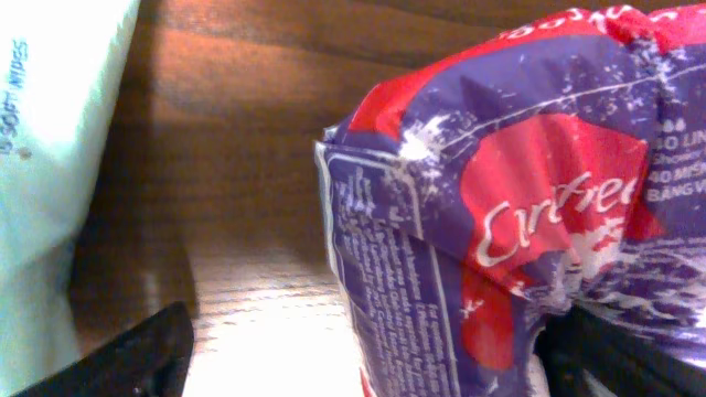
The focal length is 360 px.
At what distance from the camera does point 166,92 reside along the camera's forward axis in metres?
0.094

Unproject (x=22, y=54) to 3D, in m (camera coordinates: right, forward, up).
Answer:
(-0.062, 0.067, 0.027)

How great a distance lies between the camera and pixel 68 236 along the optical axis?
0.079 metres

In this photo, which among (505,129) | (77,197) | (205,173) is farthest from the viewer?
(205,173)

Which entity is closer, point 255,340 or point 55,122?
point 55,122

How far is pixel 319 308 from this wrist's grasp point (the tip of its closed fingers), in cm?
1.8

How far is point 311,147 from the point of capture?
4.04 inches

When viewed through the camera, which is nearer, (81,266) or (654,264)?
(654,264)

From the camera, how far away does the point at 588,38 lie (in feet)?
0.177

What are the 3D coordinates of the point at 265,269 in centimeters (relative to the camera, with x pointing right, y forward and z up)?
(-2.5, 10.6, -2.2)

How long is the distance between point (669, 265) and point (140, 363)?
96mm

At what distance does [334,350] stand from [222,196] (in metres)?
0.059

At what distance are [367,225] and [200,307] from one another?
0.070 m

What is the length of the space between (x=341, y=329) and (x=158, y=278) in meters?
0.056

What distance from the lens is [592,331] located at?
6.5cm

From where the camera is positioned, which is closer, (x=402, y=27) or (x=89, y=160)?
(x=89, y=160)

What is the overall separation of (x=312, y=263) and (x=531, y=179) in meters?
0.070

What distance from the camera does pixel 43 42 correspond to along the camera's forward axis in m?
0.069

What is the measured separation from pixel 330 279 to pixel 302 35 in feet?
0.232

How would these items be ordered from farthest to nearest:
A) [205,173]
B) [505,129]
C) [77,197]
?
[205,173]
[77,197]
[505,129]

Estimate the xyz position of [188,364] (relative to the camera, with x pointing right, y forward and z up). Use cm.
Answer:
(-3.5, 7.7, -3.7)

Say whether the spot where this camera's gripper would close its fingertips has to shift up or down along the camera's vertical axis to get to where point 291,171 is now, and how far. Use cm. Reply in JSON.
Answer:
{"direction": "up", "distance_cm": 4.2}

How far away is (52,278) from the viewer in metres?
0.078

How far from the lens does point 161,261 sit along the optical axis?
0.101 meters

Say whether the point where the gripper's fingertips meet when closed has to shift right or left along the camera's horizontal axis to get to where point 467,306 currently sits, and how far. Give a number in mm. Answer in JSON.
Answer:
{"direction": "right", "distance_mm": 20}

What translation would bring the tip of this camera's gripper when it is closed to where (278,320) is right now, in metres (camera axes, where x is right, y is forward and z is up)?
(-0.022, 0.014, -0.003)

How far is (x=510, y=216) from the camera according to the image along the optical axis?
5.4 cm
